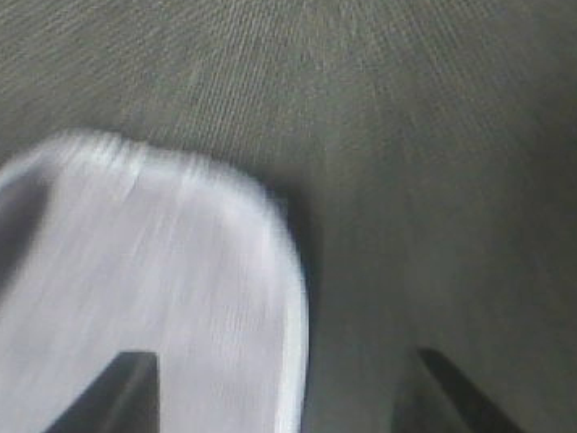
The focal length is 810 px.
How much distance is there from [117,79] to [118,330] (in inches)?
2.43

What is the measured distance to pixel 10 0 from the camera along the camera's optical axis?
7.90 inches

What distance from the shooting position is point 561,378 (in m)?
0.198

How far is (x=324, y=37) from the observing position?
0.654 feet

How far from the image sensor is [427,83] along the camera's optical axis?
20.0cm

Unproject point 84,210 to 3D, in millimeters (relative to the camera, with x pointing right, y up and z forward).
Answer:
(-50, 1, 198)

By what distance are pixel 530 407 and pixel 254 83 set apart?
10.4 cm

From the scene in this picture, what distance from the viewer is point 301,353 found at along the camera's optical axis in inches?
7.76

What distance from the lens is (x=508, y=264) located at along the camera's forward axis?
199 mm

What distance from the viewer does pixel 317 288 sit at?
0.198 m

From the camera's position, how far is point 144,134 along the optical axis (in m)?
0.199

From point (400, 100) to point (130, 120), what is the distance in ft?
0.220

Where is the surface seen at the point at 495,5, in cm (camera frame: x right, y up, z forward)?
(5.1, 5.2, 20.1)

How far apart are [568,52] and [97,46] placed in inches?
4.58

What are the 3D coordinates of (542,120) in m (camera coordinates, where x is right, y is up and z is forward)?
(0.062, 0.024, 0.200)

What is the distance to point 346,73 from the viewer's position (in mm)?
199

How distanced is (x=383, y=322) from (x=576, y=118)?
69 millimetres

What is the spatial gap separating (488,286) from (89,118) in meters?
0.107
